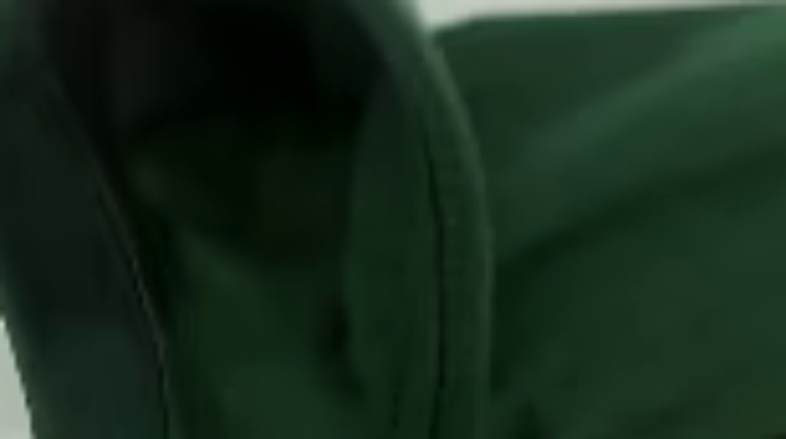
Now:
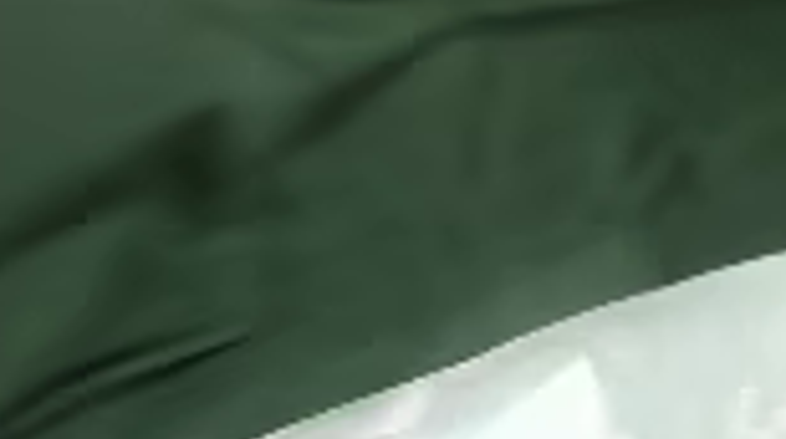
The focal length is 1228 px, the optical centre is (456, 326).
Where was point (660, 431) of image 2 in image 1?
out of view
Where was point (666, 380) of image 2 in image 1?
out of view
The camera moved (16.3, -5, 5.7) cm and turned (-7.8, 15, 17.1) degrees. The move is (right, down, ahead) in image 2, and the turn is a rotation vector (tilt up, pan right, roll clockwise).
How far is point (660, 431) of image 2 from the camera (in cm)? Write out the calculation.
Same point in image 1: out of view, so can't triangulate
Depth ≈ 46.3 cm
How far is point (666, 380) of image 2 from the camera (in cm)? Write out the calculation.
Same point in image 1: out of view, so can't triangulate
Depth ≈ 46.2 cm
